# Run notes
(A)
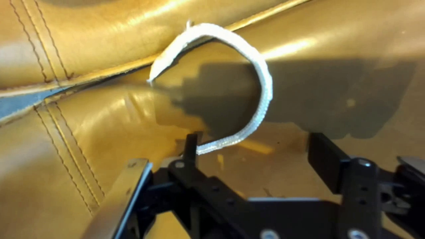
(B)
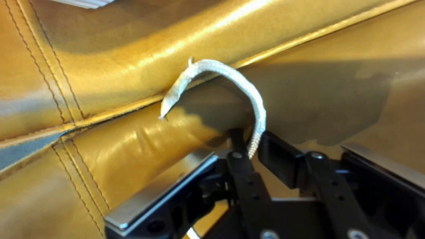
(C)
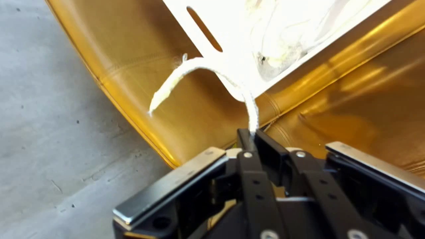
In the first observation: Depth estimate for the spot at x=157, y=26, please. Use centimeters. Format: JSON {"answer_cm": 15.3}
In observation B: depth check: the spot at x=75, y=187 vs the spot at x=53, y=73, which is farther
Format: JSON {"answer": "spot at x=75, y=187"}
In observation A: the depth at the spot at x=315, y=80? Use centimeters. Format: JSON {"answer_cm": 15.5}
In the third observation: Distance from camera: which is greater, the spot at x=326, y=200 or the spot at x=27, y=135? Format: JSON {"answer": "spot at x=27, y=135"}
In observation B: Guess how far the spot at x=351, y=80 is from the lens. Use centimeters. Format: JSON {"answer_cm": 15.7}
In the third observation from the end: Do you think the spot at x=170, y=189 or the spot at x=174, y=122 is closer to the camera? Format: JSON {"answer": "spot at x=170, y=189"}
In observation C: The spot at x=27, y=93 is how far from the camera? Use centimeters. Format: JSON {"answer_cm": 41.7}
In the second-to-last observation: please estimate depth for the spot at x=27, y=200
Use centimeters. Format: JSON {"answer_cm": 14.5}
